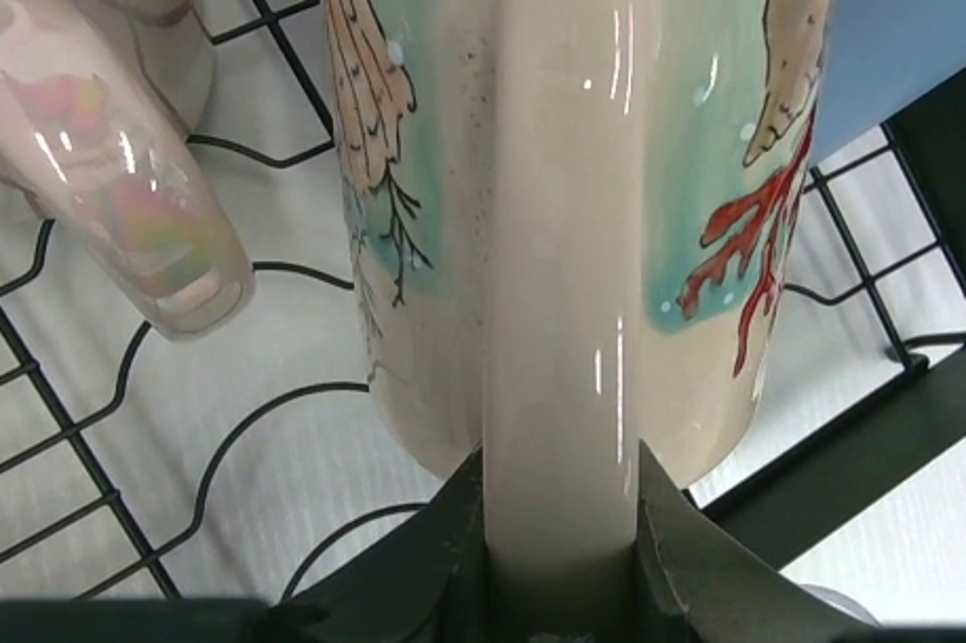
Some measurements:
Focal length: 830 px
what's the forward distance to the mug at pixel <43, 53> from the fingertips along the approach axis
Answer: It's 13 millimeters.
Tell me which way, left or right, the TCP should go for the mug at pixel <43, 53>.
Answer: Hmm, left.
